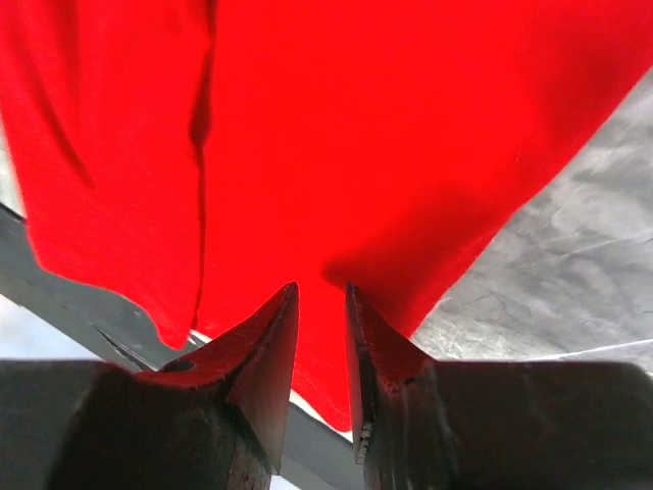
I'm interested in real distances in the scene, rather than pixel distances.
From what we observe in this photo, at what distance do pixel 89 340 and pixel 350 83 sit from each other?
30.8cm

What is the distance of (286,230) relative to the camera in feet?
0.498

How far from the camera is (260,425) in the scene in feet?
0.284

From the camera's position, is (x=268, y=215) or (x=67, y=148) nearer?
(x=268, y=215)

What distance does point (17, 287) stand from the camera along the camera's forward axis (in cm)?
31.0

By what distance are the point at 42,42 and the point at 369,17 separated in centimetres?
12.5

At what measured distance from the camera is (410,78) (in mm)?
104

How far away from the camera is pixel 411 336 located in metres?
0.163

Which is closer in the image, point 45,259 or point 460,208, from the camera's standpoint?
point 460,208

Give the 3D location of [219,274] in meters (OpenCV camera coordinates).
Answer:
(-0.053, 0.014, 0.185)

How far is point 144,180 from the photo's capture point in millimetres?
166

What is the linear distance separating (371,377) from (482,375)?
3.5 cm

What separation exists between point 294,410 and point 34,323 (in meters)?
0.255

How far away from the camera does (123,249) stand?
20.3 centimetres

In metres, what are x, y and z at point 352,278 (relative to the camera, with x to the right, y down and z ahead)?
(0.007, 0.013, 0.153)

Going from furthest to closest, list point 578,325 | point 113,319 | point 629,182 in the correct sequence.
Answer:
point 113,319
point 578,325
point 629,182

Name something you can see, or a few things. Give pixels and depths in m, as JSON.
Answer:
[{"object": "red cloth", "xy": [356, 123], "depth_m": 0.117}]

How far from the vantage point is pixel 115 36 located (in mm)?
129
